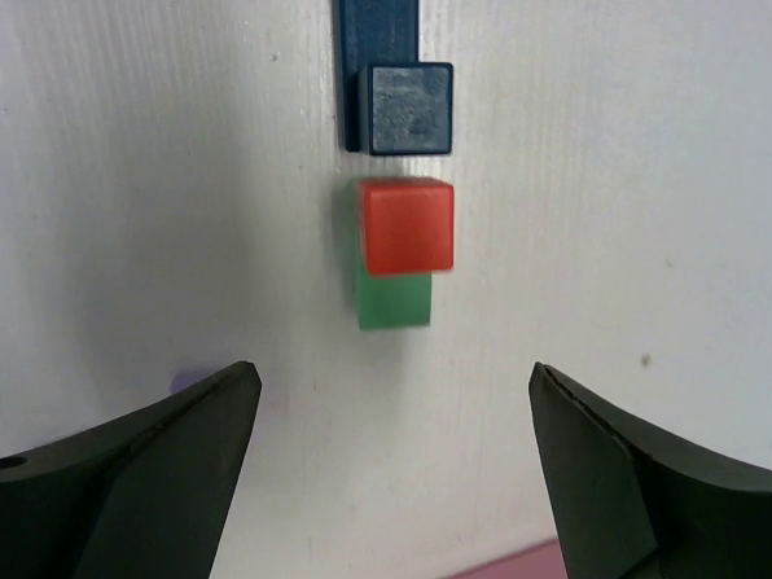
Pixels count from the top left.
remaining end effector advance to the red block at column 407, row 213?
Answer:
Looks like 48mm.
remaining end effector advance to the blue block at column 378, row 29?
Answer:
Looks like 117mm.
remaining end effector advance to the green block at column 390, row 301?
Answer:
Looks like 53mm.
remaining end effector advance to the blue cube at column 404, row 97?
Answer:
Looks like 80mm.
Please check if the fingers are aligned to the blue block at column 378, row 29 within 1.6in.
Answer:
No.
